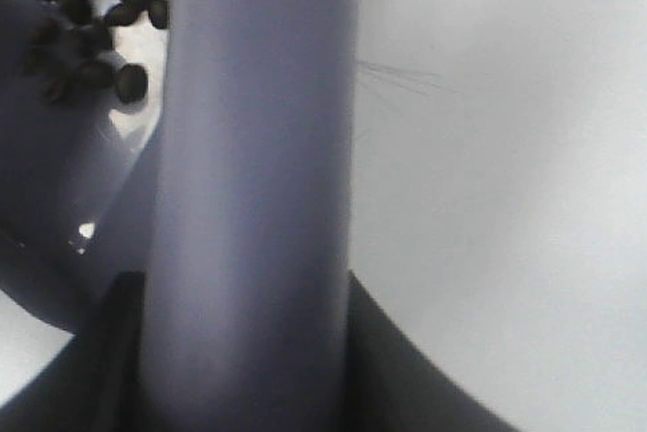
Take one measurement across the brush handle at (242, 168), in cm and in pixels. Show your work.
Physical span ~ 2.7 cm
Edges: (161, 165), (348, 174)
Span in the image = sqrt((348 - 161)**2 + (174 - 165)**2) = 187 px
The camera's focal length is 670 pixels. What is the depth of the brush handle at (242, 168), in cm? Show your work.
Depth = focal length * physical span / span in the image = 670 * 2.7 / 187 = 9.7 cm
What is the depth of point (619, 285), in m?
0.184
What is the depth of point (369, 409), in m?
0.078
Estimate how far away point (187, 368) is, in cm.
9.1
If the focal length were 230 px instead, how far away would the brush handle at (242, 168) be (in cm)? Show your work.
Depth = focal length * physical span / span in the image = 230 * 2.7 / 187 = 3.3 cm
